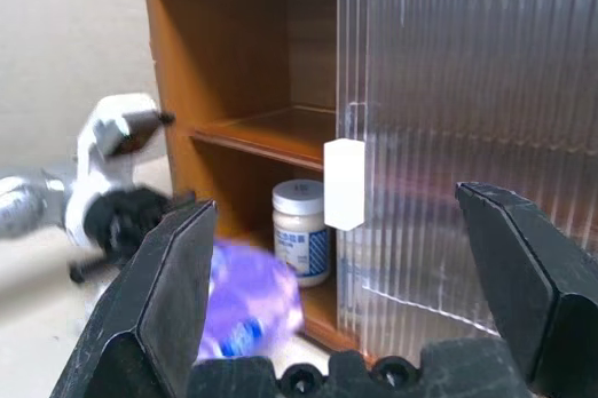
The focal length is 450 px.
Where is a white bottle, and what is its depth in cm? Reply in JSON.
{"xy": [300, 230], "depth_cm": 38.5}
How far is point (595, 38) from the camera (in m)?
0.200
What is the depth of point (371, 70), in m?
0.274
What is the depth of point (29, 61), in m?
0.692
